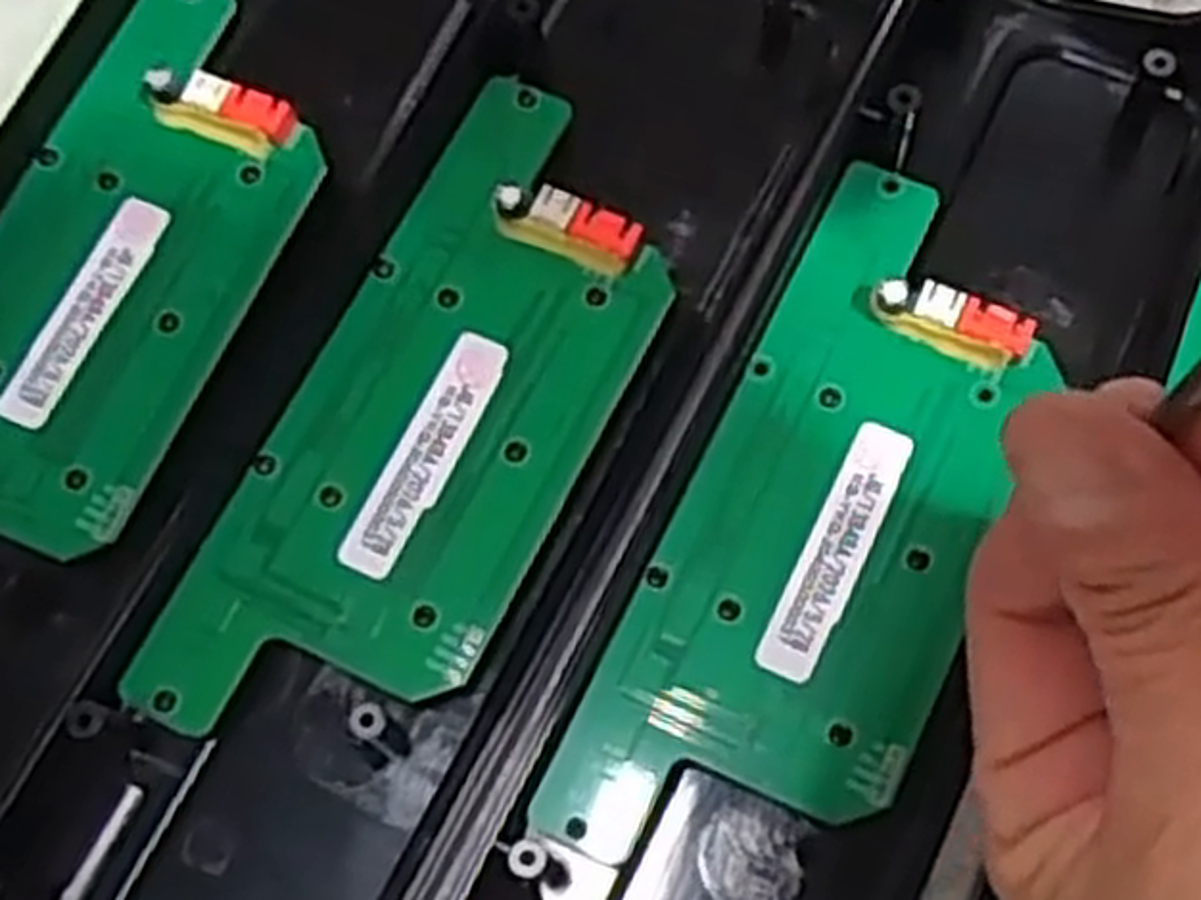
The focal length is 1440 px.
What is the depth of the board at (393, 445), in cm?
26.1
